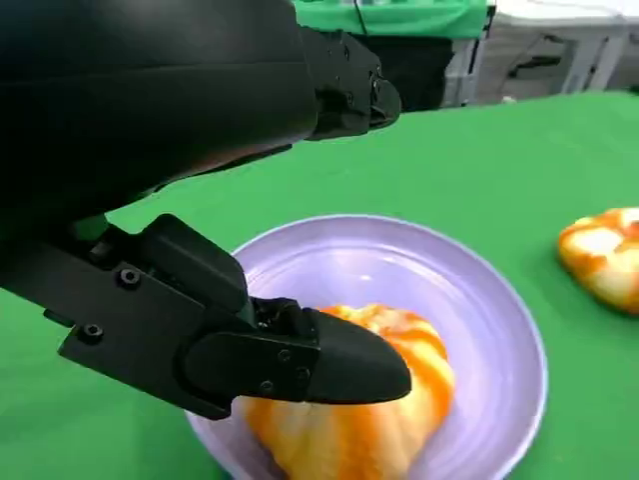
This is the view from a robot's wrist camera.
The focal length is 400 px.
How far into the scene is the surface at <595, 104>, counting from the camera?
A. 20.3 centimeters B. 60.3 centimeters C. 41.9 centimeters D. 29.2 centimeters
B.
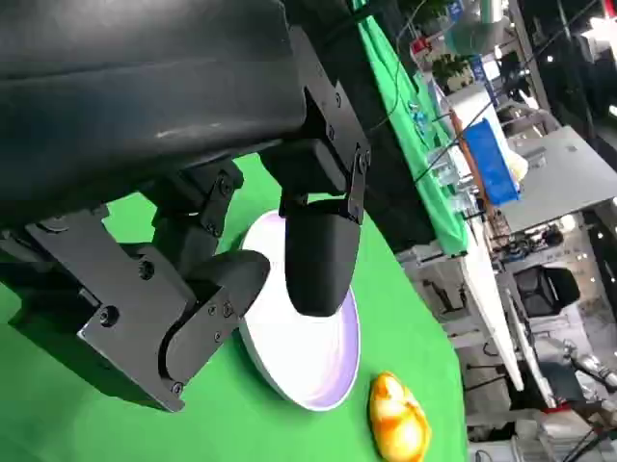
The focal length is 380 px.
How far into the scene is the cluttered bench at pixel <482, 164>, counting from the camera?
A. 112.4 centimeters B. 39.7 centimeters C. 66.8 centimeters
A.
